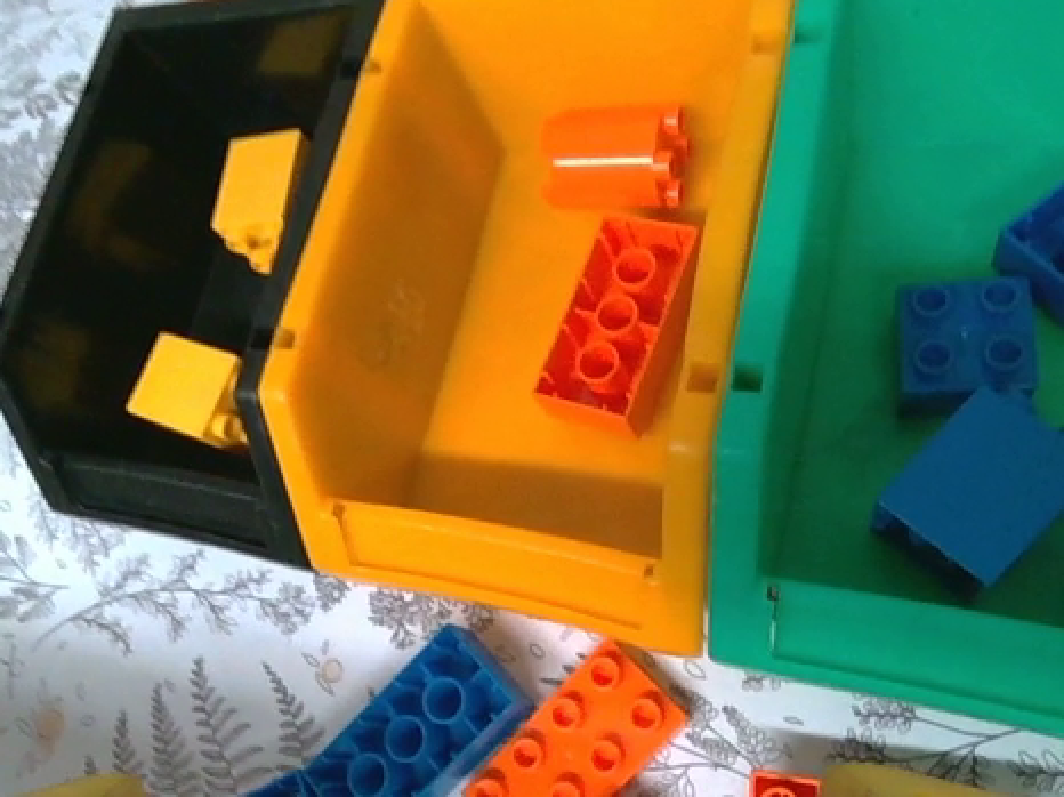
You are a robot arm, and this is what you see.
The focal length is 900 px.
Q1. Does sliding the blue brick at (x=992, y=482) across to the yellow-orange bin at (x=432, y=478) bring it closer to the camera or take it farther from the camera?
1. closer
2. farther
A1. 2

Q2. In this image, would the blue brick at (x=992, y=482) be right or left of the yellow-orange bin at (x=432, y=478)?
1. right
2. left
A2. 1

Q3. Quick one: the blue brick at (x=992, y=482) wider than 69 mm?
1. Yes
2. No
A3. 2

